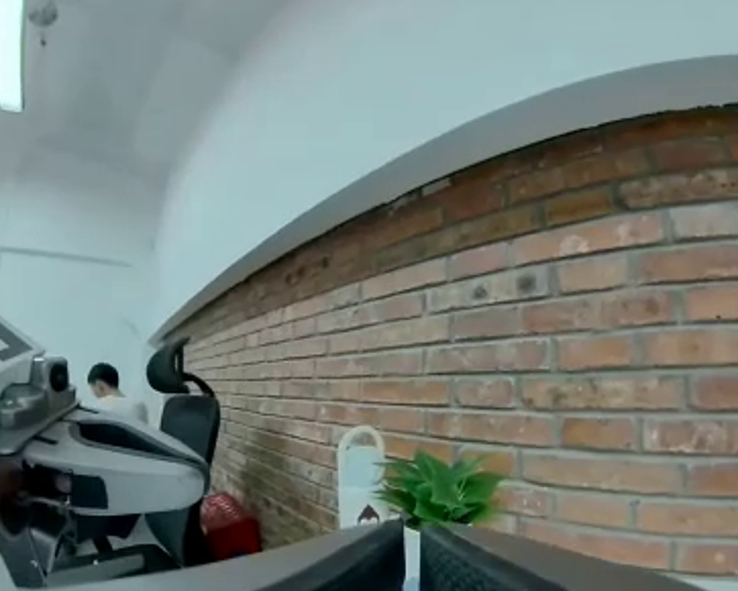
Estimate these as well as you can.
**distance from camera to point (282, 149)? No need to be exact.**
91 centimeters.

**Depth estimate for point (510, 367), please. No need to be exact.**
46 centimeters.

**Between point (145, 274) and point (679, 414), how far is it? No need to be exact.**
349 centimeters.

